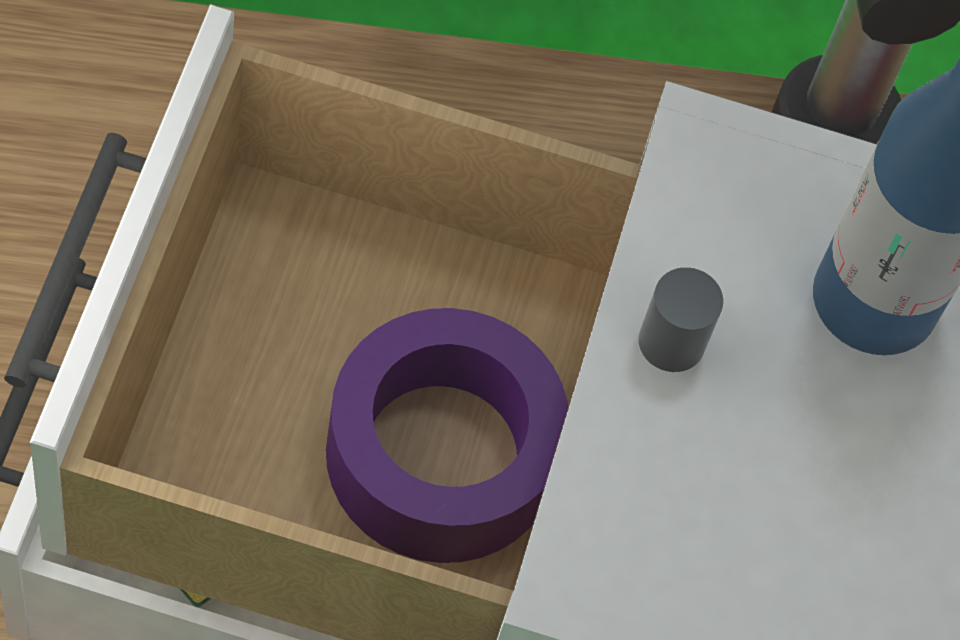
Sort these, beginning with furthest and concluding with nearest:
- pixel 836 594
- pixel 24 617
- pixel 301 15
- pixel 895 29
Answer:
pixel 301 15 → pixel 895 29 → pixel 24 617 → pixel 836 594

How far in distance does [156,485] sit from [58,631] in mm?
225

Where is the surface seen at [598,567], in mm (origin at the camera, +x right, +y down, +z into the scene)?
(51, 107, 1109)

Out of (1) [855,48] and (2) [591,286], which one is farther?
(1) [855,48]

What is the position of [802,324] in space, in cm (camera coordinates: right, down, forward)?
(14.8, 0.2, 117.4)

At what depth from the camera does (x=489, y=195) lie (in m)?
1.300

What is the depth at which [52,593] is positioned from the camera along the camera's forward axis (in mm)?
1292

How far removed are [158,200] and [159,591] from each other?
0.279 metres

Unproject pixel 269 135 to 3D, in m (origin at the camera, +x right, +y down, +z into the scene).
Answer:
(-0.108, -0.094, 1.310)

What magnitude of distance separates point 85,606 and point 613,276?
33.1cm

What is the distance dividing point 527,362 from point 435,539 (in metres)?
0.099

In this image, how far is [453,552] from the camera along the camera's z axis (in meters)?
1.241

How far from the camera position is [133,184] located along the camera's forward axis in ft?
4.977

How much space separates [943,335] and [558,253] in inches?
9.18

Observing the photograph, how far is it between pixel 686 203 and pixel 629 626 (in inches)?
8.39

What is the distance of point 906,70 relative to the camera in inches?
102.68

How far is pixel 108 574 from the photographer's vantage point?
54.44 inches

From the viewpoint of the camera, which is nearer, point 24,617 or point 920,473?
point 920,473

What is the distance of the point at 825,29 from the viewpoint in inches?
103.16

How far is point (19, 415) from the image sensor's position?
4.427 ft

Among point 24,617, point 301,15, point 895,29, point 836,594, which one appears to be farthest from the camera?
point 301,15

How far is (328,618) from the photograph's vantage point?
1214mm

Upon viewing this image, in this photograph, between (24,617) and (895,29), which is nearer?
(24,617)
